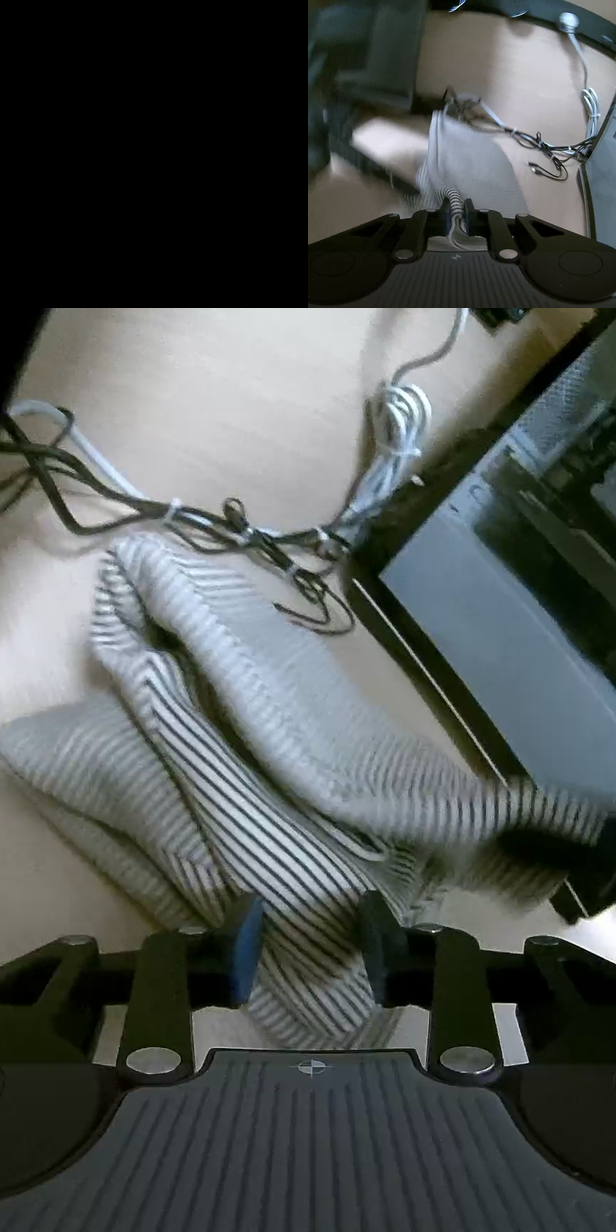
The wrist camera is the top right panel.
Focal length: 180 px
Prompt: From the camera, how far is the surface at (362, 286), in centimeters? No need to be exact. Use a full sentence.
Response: The camera sees the surface at (362, 286) at a depth of 4 centimeters.

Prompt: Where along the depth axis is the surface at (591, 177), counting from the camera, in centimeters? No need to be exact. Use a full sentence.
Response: In camera coordinates, the surface at (591, 177) has a depth of 29 centimeters.

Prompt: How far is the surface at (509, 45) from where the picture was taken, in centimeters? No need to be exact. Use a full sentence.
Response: The surface at (509, 45) sits 35 centimeters from the camera.

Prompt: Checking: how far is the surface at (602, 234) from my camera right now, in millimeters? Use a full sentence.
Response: From the viewpoint of this photo, the surface at (602, 234) is 178 millimeters away.

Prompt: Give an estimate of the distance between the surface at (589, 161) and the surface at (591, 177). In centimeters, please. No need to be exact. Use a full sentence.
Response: From the surface at (589, 161) to the surface at (591, 177) it is 5 centimeters.

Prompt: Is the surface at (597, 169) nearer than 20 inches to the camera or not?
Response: Yes

